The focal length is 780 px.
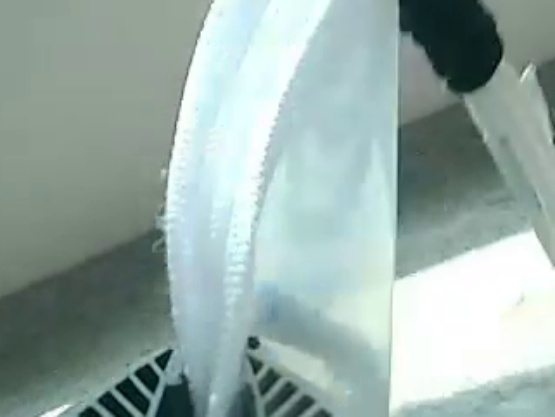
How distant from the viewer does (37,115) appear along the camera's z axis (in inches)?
19.28

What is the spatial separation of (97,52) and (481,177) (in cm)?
23.6

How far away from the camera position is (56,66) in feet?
1.559

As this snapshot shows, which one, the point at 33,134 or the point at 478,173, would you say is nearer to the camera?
the point at 478,173

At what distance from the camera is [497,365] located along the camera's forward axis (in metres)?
0.330

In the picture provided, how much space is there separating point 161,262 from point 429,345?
0.692 ft

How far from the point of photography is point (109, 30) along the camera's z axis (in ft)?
1.532

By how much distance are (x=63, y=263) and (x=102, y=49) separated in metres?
0.164

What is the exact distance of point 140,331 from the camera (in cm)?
45.4

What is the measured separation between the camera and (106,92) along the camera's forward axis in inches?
19.16

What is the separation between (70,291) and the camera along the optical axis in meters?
0.524

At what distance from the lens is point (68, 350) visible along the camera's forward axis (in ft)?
1.539

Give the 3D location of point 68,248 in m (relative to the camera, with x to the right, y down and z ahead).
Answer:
(-0.148, 0.028, 0.543)

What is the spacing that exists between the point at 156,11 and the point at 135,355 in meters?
0.202

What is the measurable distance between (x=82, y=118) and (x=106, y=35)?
0.188 feet

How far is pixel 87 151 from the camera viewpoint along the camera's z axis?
0.506 metres

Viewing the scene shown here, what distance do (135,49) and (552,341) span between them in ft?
0.948

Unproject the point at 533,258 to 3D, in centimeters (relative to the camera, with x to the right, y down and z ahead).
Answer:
(11.8, 2.3, 37.0)

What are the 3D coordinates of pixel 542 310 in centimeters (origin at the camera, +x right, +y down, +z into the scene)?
(11.3, 4.4, 34.4)
